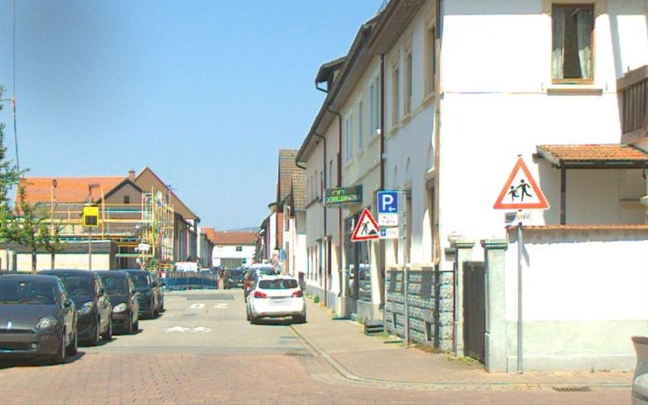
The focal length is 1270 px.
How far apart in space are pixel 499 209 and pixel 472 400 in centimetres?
464

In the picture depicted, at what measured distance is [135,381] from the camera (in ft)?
58.3

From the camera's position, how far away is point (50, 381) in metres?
18.0

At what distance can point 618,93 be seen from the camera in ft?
76.0

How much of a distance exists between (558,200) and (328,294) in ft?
97.6

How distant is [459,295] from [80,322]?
7818 millimetres

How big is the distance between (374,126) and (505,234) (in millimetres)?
11860

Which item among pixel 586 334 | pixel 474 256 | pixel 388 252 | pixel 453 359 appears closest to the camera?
pixel 586 334

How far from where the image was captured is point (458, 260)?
858 inches

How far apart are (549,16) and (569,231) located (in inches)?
224

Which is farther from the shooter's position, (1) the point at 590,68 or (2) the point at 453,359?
(1) the point at 590,68

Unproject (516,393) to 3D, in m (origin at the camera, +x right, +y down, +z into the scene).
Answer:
(2.39, 2.28, 15.82)

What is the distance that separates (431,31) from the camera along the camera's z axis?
25330mm

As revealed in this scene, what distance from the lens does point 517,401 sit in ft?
47.8

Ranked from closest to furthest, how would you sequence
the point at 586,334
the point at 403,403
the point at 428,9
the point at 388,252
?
the point at 403,403 → the point at 586,334 → the point at 428,9 → the point at 388,252

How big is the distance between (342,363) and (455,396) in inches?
242

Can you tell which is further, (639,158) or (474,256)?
(474,256)

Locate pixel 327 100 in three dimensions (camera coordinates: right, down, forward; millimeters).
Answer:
(102, -3395, 44690)

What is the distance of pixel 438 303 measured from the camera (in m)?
23.0

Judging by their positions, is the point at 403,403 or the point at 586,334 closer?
the point at 403,403

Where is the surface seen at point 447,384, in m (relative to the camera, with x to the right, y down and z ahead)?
(1.70, 2.37, 17.35)

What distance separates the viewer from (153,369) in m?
20.2

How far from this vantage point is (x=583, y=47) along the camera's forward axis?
77.3 feet
